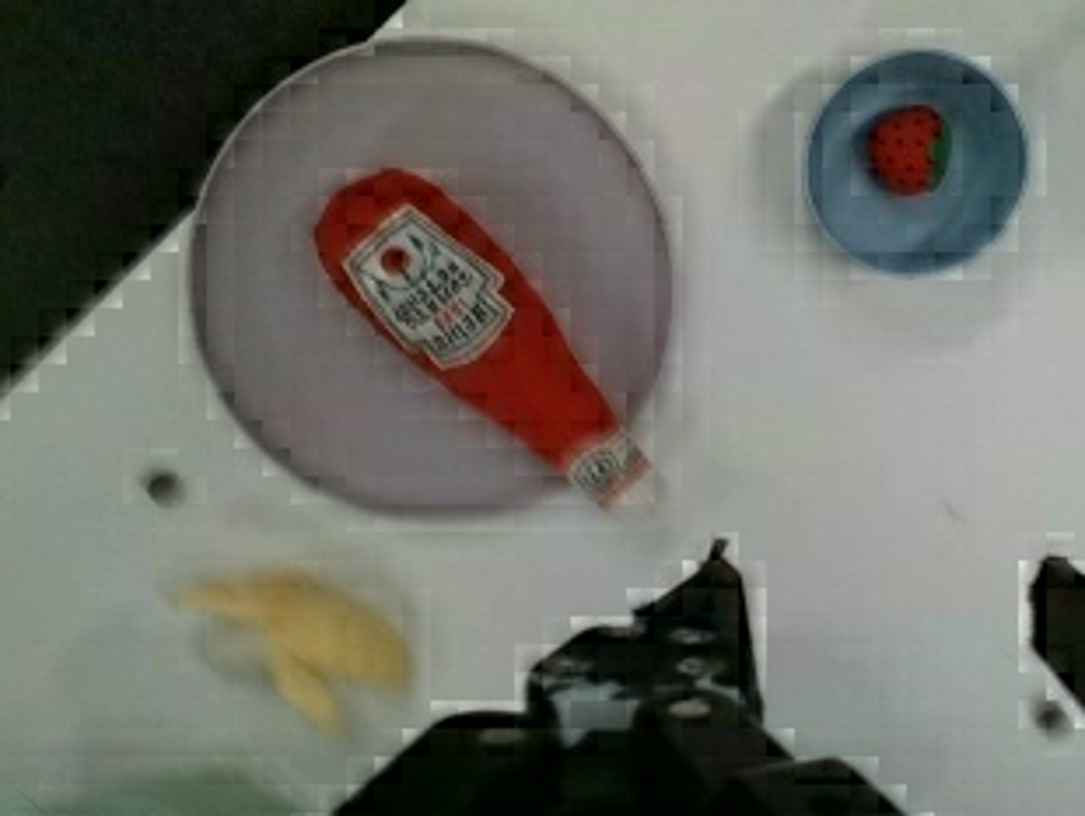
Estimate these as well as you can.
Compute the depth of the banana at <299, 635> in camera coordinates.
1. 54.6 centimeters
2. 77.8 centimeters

1.

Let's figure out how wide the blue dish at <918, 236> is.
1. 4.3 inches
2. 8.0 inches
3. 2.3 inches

1.

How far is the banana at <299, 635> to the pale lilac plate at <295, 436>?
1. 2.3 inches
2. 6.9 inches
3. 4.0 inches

3.

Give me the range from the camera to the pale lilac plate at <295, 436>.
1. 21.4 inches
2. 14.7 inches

1.

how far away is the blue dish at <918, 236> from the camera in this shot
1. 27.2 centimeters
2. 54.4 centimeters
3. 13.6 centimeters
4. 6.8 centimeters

2.

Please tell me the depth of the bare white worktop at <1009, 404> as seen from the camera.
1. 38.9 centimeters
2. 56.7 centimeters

2.

